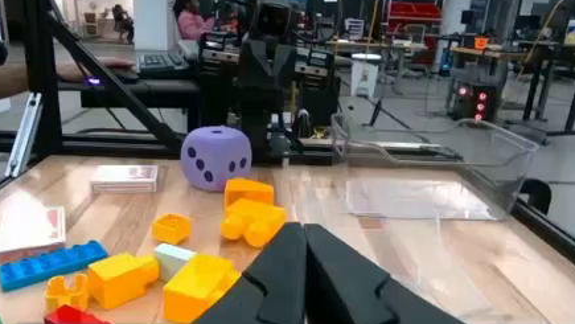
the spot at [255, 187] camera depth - 0.57 m
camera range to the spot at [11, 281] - 0.37 m
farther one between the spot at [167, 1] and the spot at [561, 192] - the spot at [167, 1]
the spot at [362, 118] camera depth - 5.30 m
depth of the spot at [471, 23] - 5.41 m
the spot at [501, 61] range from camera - 5.44 m
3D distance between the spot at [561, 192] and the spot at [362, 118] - 2.40 m
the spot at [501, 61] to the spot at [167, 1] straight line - 4.10 m
